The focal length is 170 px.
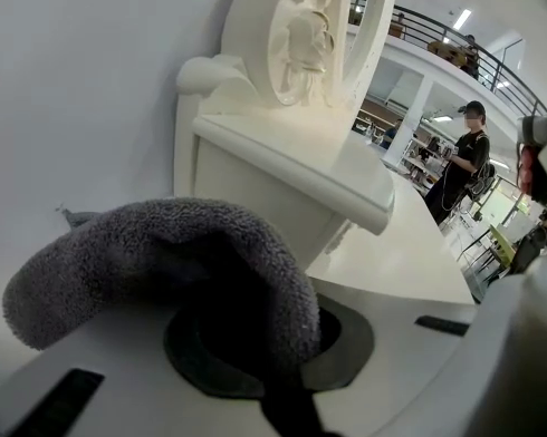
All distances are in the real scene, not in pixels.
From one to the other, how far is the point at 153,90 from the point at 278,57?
0.11m

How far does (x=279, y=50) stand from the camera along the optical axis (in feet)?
0.33

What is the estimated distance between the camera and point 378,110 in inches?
182.66

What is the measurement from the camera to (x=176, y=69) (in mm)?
80

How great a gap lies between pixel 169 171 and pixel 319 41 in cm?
19.6

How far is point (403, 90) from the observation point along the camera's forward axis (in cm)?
361.0

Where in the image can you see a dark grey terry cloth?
(164, 266)

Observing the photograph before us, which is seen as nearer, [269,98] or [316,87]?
[269,98]

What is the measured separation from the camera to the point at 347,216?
0.08m

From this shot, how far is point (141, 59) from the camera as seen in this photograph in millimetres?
57

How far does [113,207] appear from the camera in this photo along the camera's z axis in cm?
10.4

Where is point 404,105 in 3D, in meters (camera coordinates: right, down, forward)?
(4.428, -3.541, 4.038)

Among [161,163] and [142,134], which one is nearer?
[142,134]

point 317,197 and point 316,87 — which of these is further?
point 316,87

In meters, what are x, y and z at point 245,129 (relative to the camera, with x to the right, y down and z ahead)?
(-0.018, -0.056, 0.097)

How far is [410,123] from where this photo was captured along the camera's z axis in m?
2.63

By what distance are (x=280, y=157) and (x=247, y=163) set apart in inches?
0.96
